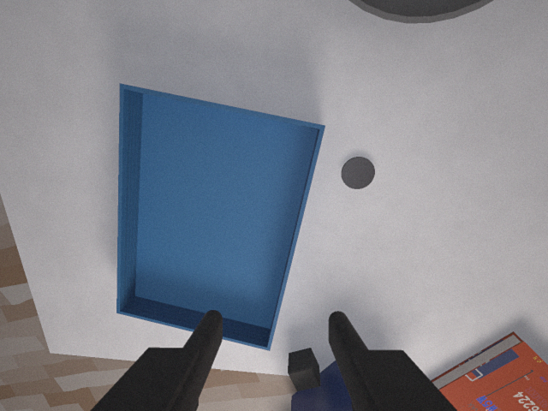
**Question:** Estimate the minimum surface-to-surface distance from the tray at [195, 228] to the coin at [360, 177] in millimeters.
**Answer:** 21

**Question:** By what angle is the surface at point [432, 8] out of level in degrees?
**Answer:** 51

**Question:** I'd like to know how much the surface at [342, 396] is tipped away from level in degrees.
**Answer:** 90

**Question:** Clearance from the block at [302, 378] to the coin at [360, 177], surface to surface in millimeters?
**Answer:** 150

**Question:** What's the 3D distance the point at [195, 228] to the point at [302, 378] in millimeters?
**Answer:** 156

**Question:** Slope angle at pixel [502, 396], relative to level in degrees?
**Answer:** 0

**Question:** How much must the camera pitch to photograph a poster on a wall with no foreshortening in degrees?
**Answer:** 73

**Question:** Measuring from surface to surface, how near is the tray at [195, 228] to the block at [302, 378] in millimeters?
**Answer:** 28

